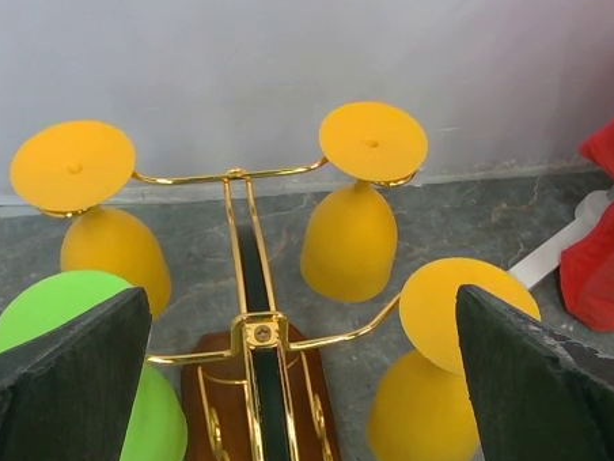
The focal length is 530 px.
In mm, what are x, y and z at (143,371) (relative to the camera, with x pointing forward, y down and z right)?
(325, 87, -100)

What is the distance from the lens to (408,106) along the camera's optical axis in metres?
0.572

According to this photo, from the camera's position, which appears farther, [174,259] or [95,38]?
[174,259]

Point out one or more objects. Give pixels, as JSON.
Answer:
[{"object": "wine glass rack", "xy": [261, 336]}]

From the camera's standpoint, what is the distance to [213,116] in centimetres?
56.0

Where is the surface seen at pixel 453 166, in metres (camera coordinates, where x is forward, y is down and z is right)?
(0.664, -0.080, 0.183)

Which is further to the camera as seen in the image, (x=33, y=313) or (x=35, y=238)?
(x=35, y=238)

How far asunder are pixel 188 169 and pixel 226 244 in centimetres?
10.0

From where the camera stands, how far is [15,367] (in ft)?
0.290

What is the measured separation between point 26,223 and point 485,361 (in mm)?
622

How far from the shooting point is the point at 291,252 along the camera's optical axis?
61.1cm

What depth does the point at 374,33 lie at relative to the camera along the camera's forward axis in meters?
0.492

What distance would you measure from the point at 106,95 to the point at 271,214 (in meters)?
0.225

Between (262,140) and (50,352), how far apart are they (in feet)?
1.687

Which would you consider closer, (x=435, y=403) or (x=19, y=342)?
(x=19, y=342)

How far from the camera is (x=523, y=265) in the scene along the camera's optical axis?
58.9 cm

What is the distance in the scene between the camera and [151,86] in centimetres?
52.1

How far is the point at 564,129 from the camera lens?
0.634 m
